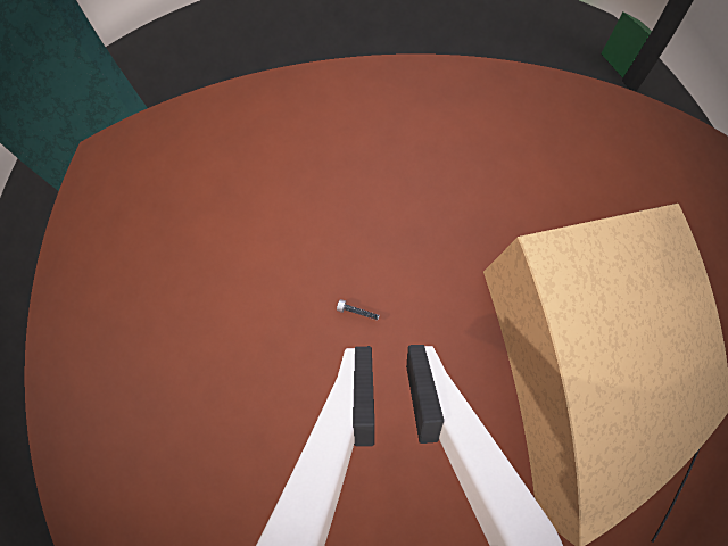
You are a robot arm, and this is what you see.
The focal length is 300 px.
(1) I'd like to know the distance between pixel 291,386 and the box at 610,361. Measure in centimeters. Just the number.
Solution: 18.1
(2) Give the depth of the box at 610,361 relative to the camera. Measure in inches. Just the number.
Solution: 4.5
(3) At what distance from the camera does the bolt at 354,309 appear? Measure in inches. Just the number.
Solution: 7.1
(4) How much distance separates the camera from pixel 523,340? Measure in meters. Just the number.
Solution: 0.148
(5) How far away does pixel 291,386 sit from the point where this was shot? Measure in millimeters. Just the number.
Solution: 171
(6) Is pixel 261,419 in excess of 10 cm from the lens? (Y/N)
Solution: Y
